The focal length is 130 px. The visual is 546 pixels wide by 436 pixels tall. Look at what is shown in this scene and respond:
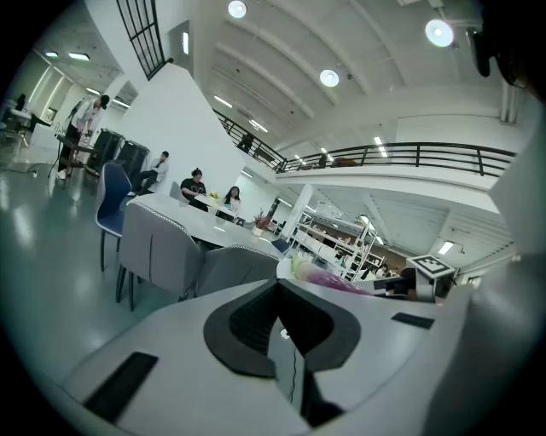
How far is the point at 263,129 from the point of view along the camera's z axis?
7244mm

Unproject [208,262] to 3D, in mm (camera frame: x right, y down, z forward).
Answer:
(-316, 220, 560)

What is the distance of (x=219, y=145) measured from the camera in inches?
124.63

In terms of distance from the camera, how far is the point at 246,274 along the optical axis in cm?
60.2

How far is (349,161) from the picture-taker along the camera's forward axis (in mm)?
3246

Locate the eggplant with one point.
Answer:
(329,279)

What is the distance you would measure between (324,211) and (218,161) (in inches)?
121.99

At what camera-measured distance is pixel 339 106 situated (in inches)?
167.48

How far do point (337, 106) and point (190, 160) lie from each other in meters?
6.19

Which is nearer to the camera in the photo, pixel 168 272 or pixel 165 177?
pixel 168 272

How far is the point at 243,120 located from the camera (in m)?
6.80

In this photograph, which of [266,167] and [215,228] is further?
[266,167]

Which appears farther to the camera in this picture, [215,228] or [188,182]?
[188,182]

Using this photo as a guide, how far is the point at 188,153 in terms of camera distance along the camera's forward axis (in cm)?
284.6

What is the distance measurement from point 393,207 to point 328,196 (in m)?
2.28

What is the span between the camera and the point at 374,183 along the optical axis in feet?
7.18

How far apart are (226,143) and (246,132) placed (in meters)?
2.23

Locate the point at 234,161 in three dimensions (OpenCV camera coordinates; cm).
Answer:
(-117.1, -161.1, 347.8)
